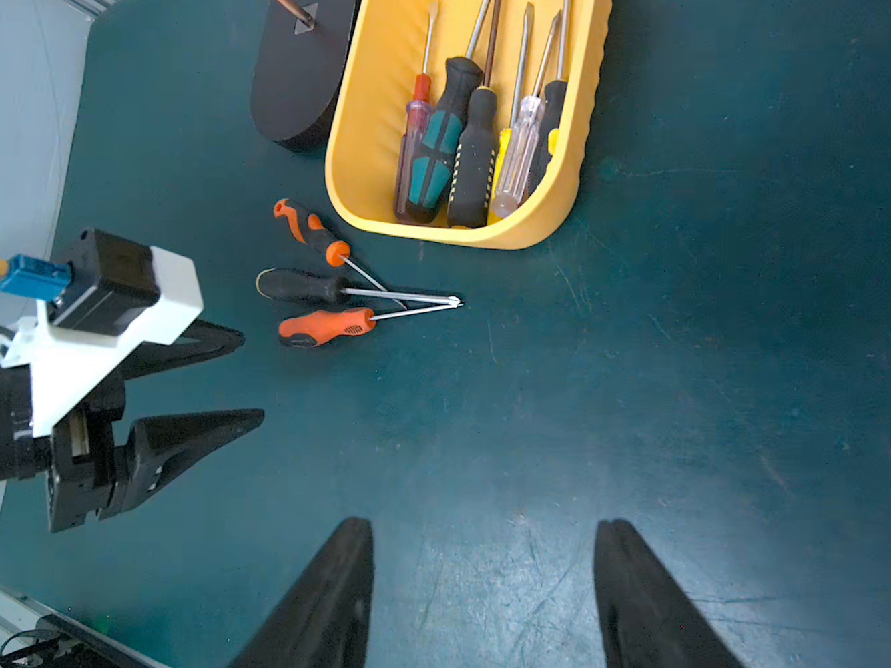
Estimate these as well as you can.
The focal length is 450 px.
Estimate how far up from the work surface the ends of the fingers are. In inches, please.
approx. 7.0 inches

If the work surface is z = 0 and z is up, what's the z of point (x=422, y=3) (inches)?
approx. 1.1 inches

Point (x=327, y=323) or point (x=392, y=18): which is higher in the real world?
point (x=392, y=18)

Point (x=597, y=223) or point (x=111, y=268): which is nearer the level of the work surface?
point (x=597, y=223)

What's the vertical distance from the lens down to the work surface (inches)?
approx. 10.7 inches

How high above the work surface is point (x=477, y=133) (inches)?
approx. 1.0 inches

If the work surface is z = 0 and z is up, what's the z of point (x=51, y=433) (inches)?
approx. 6.2 inches

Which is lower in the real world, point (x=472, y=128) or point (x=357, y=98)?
point (x=472, y=128)

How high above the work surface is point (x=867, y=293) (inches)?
approx. 0.0 inches

